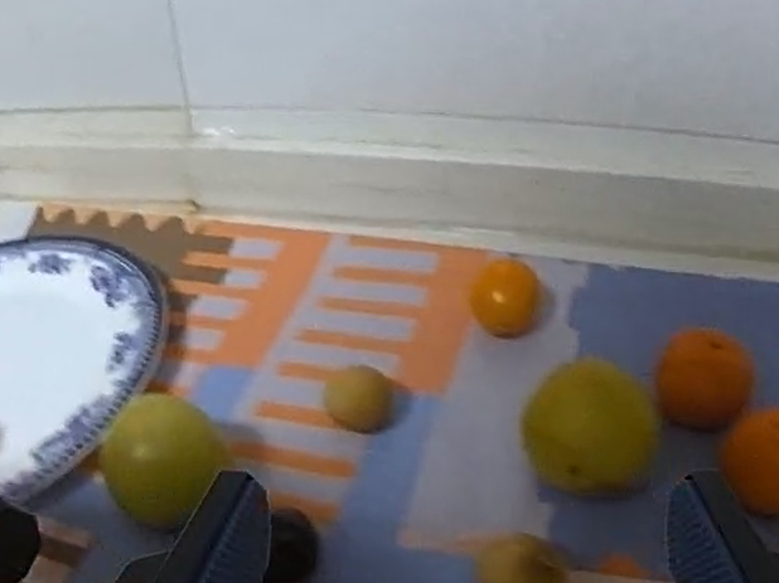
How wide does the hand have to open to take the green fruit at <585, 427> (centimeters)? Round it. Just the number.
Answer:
5
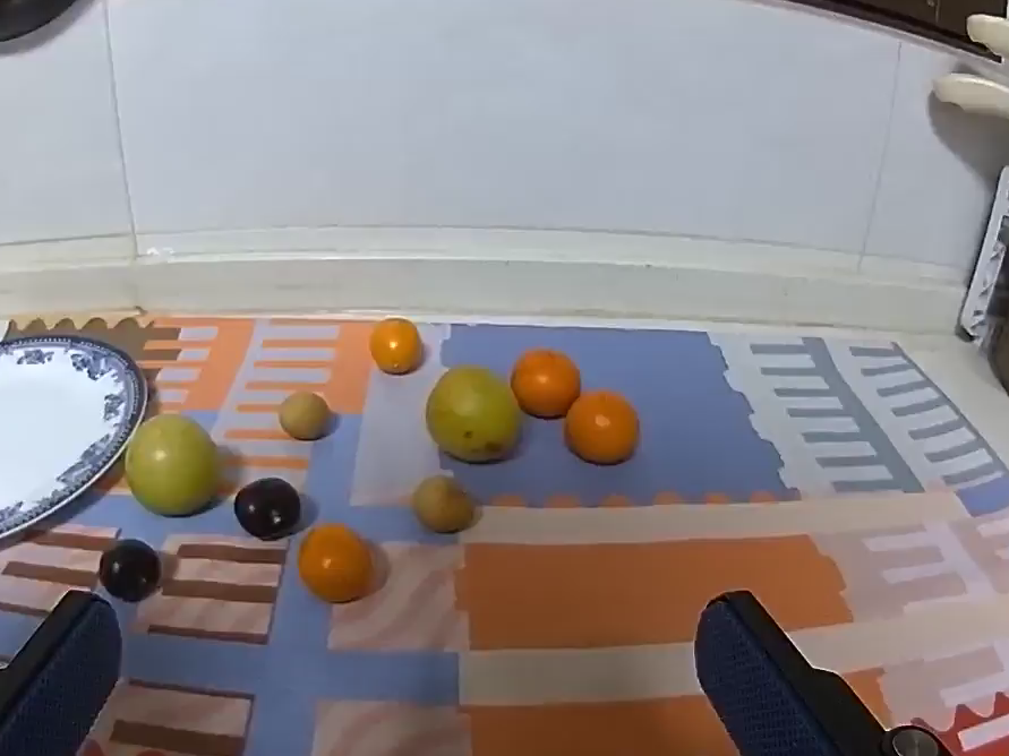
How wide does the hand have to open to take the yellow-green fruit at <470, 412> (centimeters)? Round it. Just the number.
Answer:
5
